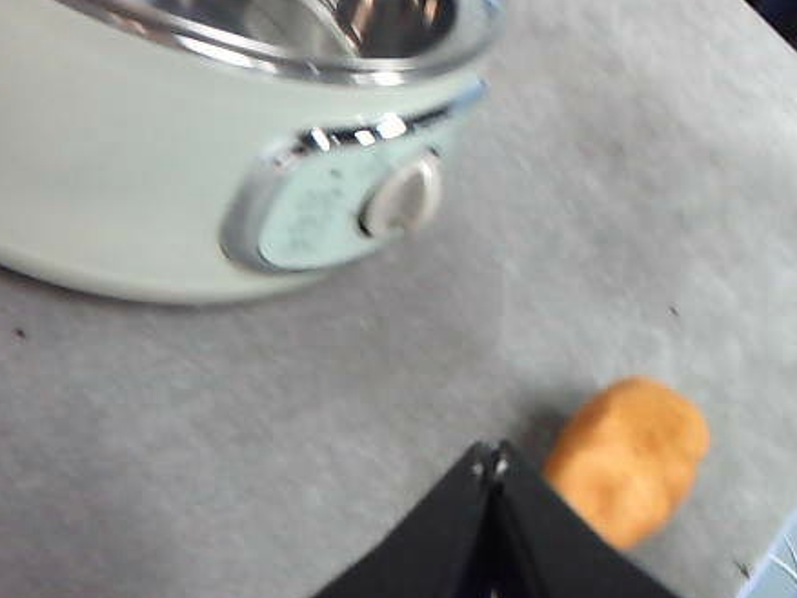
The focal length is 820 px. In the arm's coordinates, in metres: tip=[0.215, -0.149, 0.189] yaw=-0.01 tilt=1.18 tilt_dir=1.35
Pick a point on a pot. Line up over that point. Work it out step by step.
Pot: at (166, 122)
Spot straight below the gripper: below the image
Error right in the image: about -0.073 m
Error up in the image: about 0.136 m
Image right, in the arm's axes = (cos(yaw), sin(yaw)) = (cos(-0.01), sin(-0.01)) = (1.000, -0.010)
Image up, in the arm's axes = (-sin(yaw), cos(yaw)) = (0.010, 1.000)
Move = error right * image right + error up * image up = -0.073 * (1.000, -0.010) + 0.136 * (0.010, 1.000) = (-0.072, 0.137) m
Goal = tip + move = (0.215, -0.149) + (-0.072, 0.137) = (0.143, -0.012) m
Length of the move = sqrt((-0.072)^2 + 0.137^2) = 0.155 m
Lined up before moving (within 0.02 m)? 0.155 >= 0.02, so no
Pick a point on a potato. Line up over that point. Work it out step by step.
Potato: at (626, 458)
Spot straight below the gripper: below the image
Error right in the image: about 0.133 m
Error up in the image: about 0.120 m
Image right, in the arm's axes = (cos(yaw), sin(yaw)) = (cos(-0.01), sin(-0.01)) = (1.000, -0.010)
Image up, in the arm's axes = (-sin(yaw), cos(yaw)) = (0.010, 1.000)
Move = error right * image right + error up * image up = 0.133 * (1.000, -0.010) + 0.120 * (0.010, 1.000) = (0.134, 0.119) m
Goal = tip + move = (0.215, -0.149) + (0.134, 0.119) = (0.349, -0.030) m
Length of the move = sqrt(0.134^2 + 0.119^2) = 0.179 m
Lined up before moving (within 0.02 m)? 0.179 >= 0.02, so no
